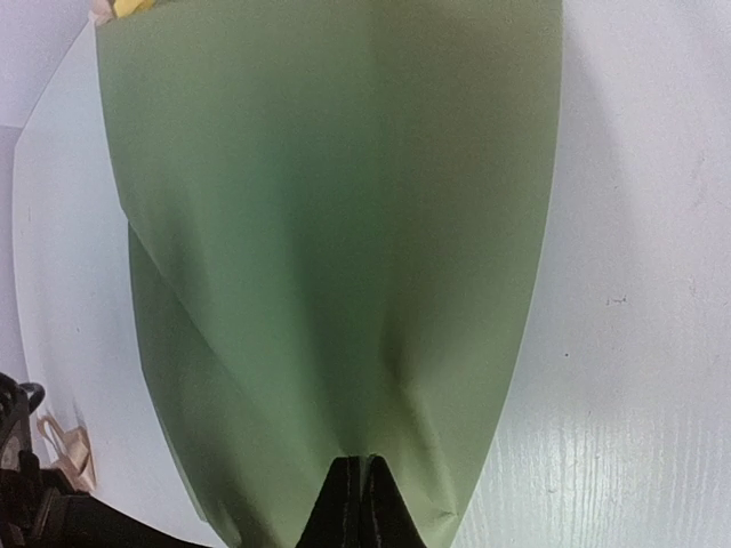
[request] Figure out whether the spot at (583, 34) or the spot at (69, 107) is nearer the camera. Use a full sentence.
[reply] Of the spot at (69, 107) and the spot at (583, 34), the one in front from the camera's view is the spot at (583, 34).
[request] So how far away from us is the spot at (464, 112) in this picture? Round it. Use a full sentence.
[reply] From the viewpoint of this photo, the spot at (464, 112) is 13 centimetres away.
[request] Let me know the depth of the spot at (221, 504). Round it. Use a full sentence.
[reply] The camera sees the spot at (221, 504) at a depth of 23 centimetres.
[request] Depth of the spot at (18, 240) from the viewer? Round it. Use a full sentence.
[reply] The estimated depth of the spot at (18, 240) from the camera is 48 centimetres.
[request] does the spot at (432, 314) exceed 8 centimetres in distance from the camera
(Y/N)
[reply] Y
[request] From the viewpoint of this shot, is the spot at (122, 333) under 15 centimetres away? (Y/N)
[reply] N
